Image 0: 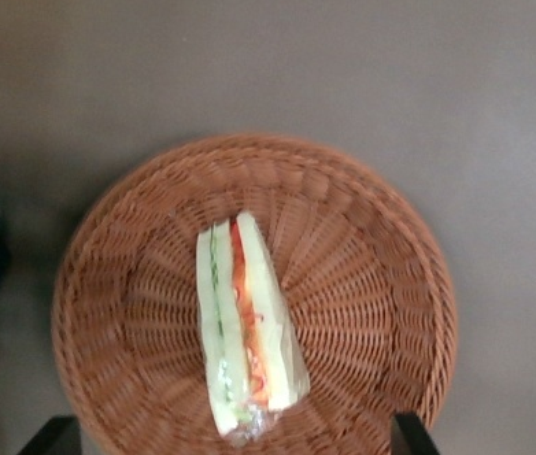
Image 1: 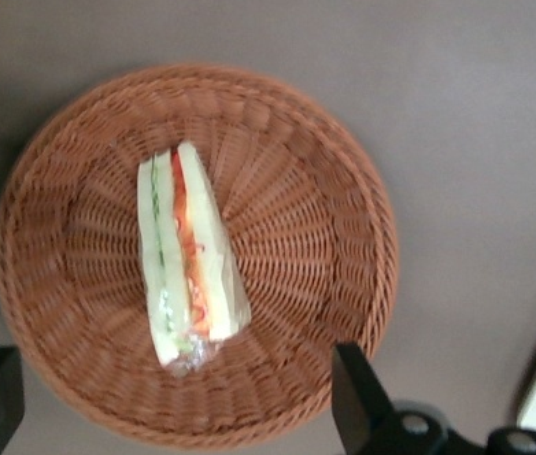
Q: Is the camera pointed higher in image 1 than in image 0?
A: No
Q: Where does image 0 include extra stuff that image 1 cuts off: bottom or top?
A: Top
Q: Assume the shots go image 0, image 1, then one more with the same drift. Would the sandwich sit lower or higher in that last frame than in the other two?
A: Higher
